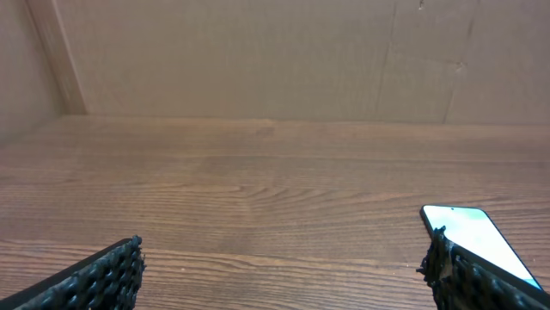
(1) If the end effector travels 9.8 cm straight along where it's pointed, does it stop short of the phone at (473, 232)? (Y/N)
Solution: Y
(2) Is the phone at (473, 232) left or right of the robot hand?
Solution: Right, I think.
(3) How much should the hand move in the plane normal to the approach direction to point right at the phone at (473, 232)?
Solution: The gripper should go 22.5 cm right and 14.4 cm down.
